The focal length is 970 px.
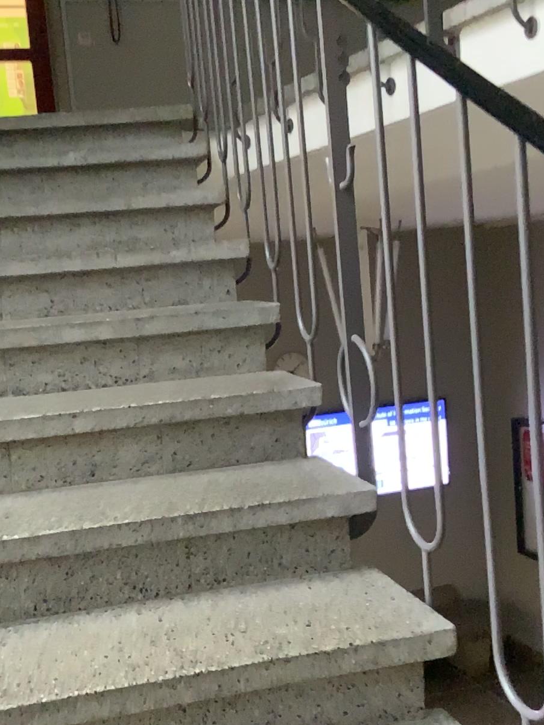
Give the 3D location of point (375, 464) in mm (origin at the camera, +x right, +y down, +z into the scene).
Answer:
(187, 185, 1752)

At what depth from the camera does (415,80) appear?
2506 mm

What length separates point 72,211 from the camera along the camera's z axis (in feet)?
9.13

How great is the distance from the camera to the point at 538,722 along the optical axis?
1424 millimetres

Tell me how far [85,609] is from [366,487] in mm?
558

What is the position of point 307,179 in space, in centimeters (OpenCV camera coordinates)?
(8, -39, 210)

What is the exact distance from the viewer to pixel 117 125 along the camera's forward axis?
10.5 feet

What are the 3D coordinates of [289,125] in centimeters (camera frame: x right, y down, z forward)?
(4, -50, 207)

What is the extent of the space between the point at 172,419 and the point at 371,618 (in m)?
0.63

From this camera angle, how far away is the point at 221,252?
8.49ft

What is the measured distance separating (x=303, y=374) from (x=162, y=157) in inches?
46.3

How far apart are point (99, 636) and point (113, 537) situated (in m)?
0.18

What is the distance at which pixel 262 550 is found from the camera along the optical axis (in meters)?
1.75

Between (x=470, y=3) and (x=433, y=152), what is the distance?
44 centimetres

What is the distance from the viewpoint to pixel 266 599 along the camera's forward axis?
5.39ft

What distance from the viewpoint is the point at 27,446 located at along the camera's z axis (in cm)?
194

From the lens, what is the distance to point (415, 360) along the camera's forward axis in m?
1.76
